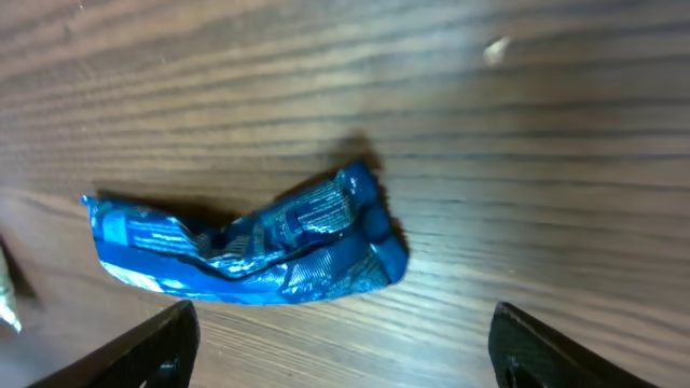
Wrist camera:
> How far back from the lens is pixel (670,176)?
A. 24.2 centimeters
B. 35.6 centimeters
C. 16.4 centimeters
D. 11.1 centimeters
D. 11.1 centimeters
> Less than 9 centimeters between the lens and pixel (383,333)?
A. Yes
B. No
B. No
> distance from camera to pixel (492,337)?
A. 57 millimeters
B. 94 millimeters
B. 94 millimeters
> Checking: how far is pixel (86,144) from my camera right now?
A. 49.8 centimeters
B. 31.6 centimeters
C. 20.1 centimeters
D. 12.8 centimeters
C. 20.1 centimeters
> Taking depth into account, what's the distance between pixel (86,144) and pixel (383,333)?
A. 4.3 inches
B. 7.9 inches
B. 7.9 inches
